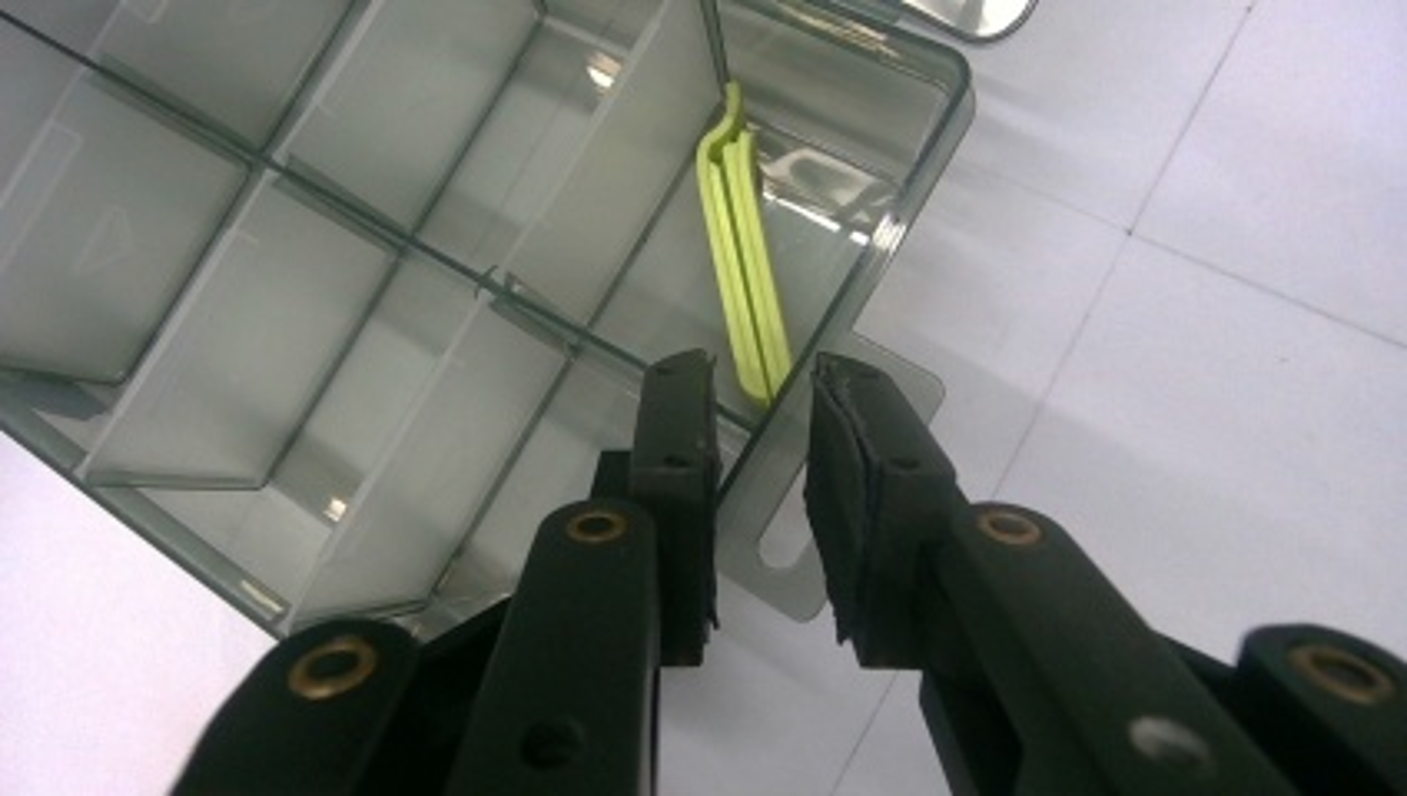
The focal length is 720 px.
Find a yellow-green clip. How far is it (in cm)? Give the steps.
Location: (744, 250)
Endpoints: (711, 250), (764, 241)
Span in the image = √((764 - 711)² + (250 - 241)²) = 54 px
True span ≈ 1.0 cm
Distance from the camera = focal length · true span / span in the image = 720 · 1.0 / 54 = 13.3 cm
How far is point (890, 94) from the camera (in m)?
0.150
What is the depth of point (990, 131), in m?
0.147
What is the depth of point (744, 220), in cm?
13.9
